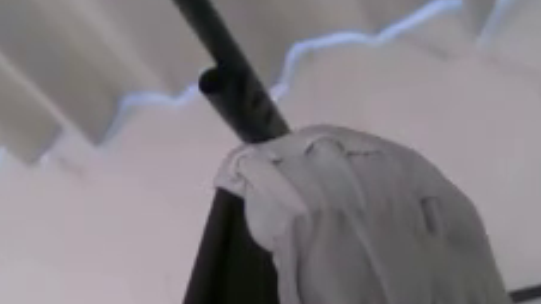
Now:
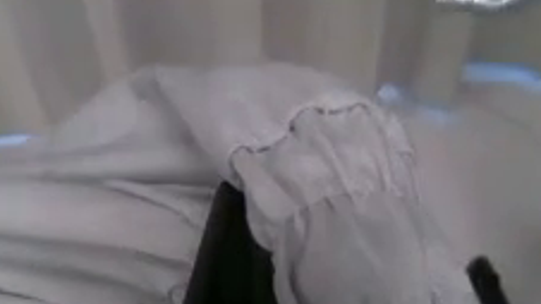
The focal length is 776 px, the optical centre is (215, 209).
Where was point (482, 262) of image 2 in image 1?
out of view
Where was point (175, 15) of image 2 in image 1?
out of view
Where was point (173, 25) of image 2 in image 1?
out of view
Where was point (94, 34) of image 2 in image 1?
out of view
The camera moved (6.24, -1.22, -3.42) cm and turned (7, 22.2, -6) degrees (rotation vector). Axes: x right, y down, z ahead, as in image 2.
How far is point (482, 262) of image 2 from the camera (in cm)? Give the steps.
Match in image 1: out of view, so can't triangulate
Depth by eye ≈ 131.4 cm
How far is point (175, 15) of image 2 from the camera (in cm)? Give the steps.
Match in image 1: out of view, so can't triangulate
Depth by eye ≈ 132.2 cm
